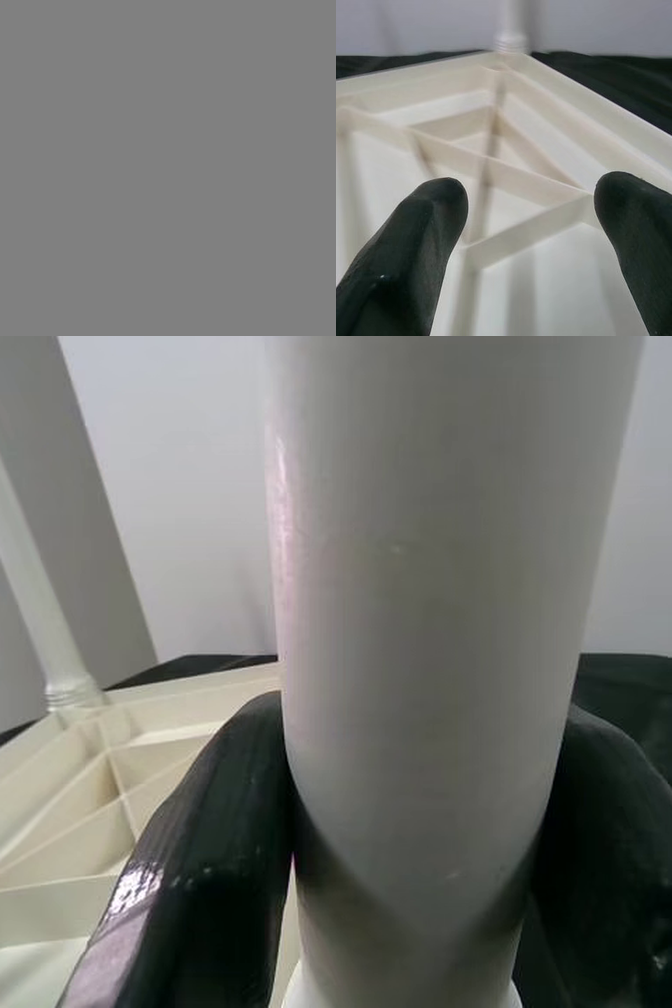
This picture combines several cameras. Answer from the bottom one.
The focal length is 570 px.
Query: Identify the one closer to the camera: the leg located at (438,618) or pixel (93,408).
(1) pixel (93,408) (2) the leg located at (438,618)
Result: 2
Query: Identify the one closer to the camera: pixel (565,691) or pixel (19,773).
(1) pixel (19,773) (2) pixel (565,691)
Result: 2
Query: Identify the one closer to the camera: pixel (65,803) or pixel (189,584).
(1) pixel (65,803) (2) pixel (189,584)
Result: 1
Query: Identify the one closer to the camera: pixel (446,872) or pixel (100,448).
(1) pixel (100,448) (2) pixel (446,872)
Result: 2
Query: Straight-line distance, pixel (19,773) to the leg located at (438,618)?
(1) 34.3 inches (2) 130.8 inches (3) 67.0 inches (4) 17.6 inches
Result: 4
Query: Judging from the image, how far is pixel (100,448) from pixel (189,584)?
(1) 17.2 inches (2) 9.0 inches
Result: 2
